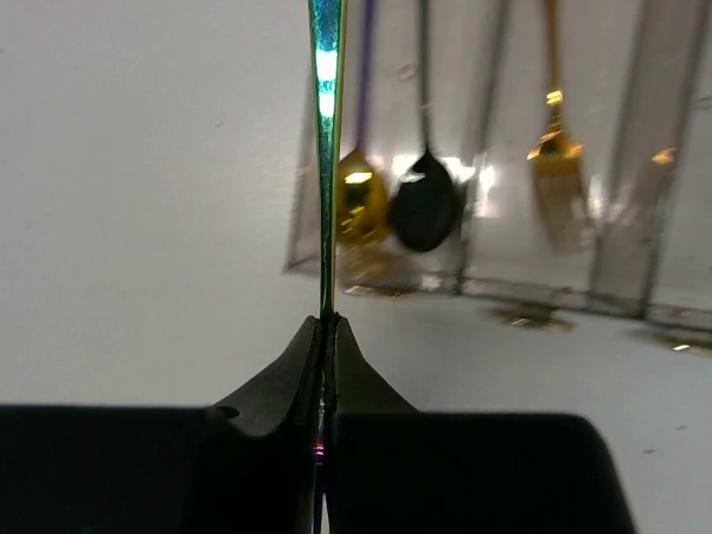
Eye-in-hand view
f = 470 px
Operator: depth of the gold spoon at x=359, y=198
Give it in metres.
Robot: 0.265 m.
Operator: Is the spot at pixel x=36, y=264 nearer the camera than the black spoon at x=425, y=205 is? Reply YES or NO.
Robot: NO.
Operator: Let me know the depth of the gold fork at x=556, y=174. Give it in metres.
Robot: 0.258 m.
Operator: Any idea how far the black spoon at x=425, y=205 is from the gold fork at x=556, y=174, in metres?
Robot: 0.075 m.
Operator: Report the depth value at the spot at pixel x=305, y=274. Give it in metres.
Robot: 0.280 m.
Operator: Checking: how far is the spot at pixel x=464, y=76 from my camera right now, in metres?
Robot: 0.259 m.
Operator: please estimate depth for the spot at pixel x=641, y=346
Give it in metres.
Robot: 0.262 m.
